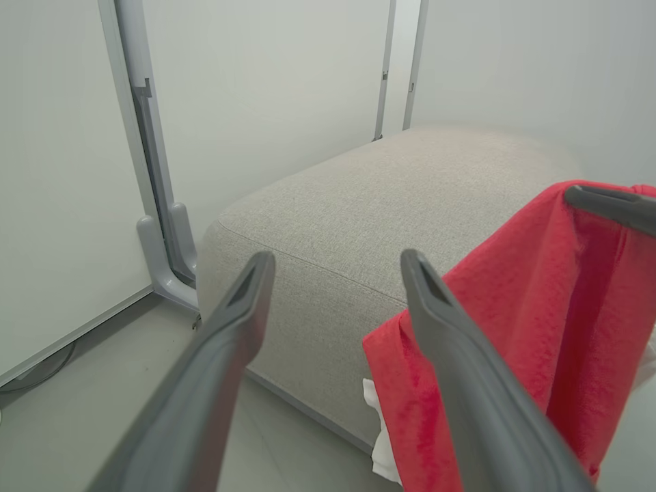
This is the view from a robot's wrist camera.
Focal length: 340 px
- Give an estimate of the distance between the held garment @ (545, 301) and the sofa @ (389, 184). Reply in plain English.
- They're about 0.412 m apart.
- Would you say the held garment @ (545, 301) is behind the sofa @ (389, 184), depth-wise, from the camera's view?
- no
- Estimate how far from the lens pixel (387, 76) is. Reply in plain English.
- Somewhere near 1.418 m.
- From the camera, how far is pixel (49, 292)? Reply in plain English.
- About 0.598 m from the camera.
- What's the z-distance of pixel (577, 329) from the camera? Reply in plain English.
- 0.179 m, roughly.
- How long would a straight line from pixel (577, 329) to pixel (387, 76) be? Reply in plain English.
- About 1.475 m.
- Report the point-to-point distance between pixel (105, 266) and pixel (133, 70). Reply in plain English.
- Roughly 0.377 m.
